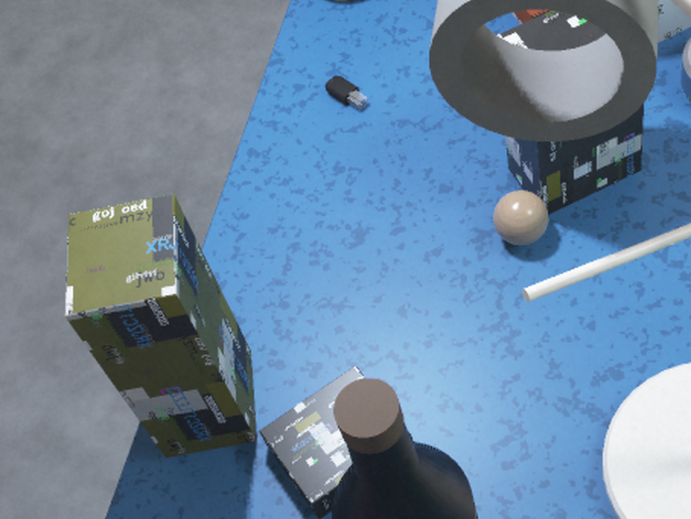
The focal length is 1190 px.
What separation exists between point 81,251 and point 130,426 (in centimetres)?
99.4

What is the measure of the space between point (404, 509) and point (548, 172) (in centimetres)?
39.1

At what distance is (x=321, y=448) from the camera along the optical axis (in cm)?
83.2

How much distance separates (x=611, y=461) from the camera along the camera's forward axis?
0.80 metres

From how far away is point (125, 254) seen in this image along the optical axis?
2.416 ft

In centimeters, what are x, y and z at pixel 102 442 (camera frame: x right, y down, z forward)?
(-34.2, 25.8, 169.2)

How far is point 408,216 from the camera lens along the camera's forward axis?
967 mm

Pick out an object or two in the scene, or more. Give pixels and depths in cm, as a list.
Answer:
- plug (346, 92): 103.9 cm
- box (160, 324): 73.7 cm

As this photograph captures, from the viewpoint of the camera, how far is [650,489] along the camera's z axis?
0.79 m

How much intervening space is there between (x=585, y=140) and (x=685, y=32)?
21.0cm

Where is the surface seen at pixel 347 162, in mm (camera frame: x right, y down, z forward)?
(2, -83, 1011)

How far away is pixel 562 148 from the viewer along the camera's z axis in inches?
34.80

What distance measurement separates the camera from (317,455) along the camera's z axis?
2.722 ft

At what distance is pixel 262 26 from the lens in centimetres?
211.3
